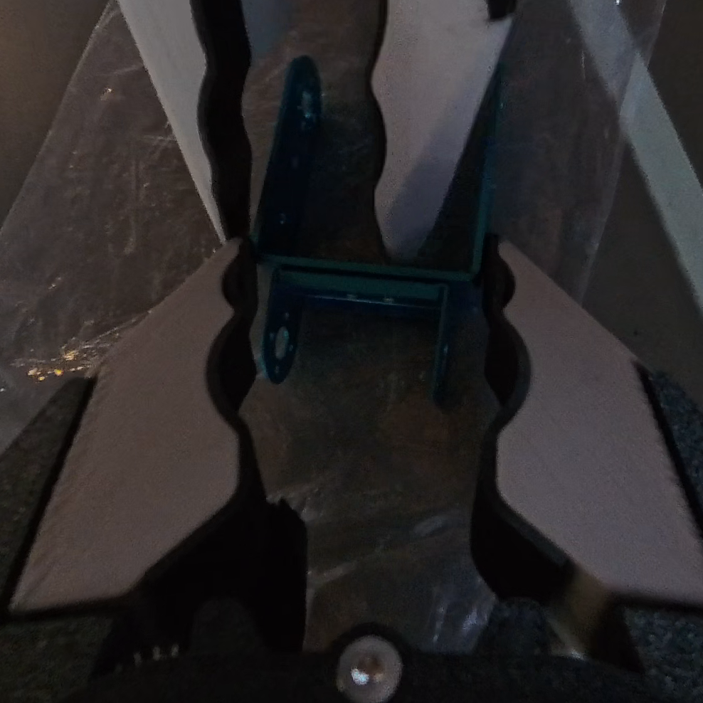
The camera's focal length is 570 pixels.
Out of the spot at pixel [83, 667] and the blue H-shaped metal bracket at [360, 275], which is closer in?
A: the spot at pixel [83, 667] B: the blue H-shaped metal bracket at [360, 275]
A: the spot at pixel [83, 667]
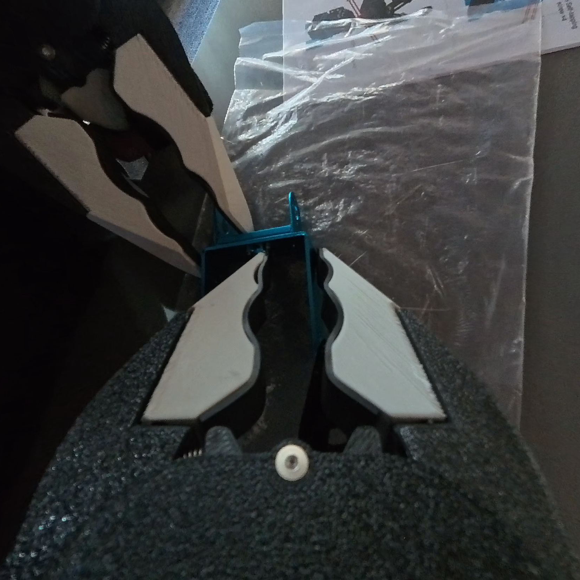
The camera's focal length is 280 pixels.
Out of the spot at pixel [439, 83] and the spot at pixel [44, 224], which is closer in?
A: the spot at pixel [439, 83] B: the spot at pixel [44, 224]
A: the spot at pixel [439, 83]
